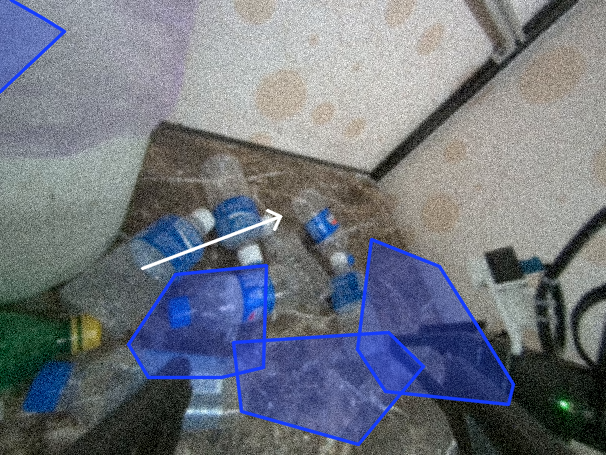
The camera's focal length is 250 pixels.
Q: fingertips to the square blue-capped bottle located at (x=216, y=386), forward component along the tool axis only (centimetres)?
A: 9.0cm
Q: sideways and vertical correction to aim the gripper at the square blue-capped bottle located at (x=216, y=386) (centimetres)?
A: 9.2cm left, then 14.2cm down
